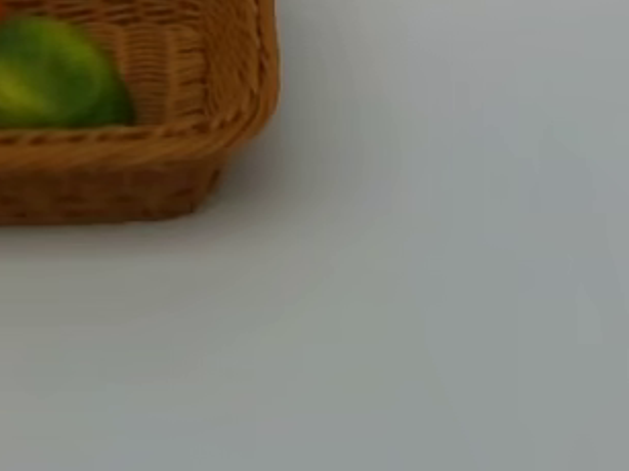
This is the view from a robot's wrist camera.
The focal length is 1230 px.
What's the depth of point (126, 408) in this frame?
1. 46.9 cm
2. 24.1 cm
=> 1. 46.9 cm
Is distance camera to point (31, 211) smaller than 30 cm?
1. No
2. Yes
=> 1. No
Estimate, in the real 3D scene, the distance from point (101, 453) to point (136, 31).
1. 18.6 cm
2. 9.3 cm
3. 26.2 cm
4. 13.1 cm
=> 3. 26.2 cm
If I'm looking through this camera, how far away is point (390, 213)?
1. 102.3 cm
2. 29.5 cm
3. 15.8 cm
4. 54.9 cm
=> 4. 54.9 cm
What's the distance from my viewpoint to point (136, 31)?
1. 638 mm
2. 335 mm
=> 1. 638 mm
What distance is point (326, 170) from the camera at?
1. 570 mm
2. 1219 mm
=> 1. 570 mm
